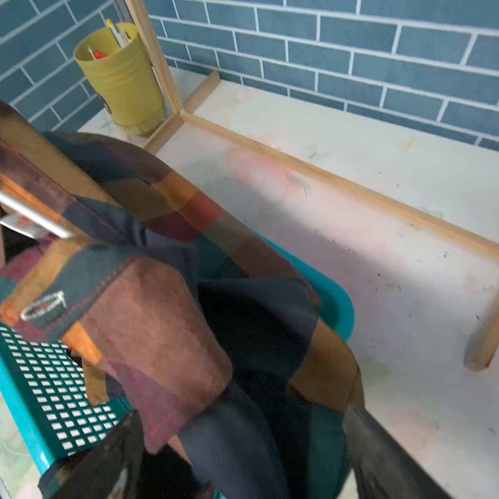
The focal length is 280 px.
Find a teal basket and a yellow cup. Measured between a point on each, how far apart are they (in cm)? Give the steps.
Teal basket: pixel (37, 375), depth ≈ 29.0 cm
Yellow cup: pixel (121, 77), depth ≈ 47.5 cm
Difference across the image ≈ 40.0 cm
Depth difference = 47.5 - 29.0 = 18.5 cm
Distance = √(difference across the image² + depth difference²) = √(40.0² + 18.5²) = 44.1 cm
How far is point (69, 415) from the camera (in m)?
0.271
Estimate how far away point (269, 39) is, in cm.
53.4
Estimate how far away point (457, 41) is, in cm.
36.9
